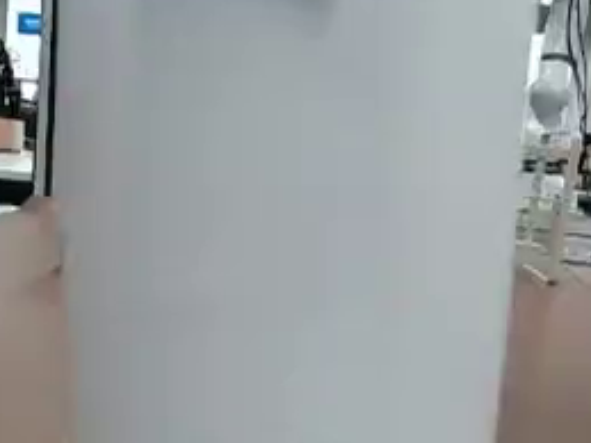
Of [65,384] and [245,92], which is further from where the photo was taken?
[65,384]

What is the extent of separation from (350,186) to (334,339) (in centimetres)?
1.8

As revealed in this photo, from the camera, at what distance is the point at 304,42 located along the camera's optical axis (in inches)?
4.00

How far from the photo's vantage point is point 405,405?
0.11 meters

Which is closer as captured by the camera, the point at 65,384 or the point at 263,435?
the point at 263,435

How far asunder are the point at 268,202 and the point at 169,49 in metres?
0.02

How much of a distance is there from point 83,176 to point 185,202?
15 millimetres

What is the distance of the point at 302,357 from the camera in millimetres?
106

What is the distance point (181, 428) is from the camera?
0.11 metres

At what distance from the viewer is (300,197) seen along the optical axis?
10.4cm

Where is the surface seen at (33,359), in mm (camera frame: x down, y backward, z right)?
(80, -514, -152)

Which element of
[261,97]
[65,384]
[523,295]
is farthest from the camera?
[523,295]

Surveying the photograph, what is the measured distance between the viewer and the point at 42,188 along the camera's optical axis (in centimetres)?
137.9

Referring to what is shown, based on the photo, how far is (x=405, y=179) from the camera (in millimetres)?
106

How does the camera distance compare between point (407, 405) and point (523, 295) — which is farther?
point (523, 295)

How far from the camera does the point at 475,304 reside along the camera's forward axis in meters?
0.12

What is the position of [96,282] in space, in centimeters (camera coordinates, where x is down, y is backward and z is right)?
(0.8, -11.3, -2.5)

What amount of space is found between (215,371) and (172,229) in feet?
0.06

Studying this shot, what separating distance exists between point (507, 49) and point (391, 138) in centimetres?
2.0

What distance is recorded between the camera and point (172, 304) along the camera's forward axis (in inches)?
4.23

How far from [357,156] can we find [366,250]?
0.036 feet

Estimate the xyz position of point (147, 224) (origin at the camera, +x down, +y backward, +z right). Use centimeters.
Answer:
(0.1, -10.8, -1.8)

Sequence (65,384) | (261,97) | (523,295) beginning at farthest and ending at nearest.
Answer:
(523,295)
(65,384)
(261,97)
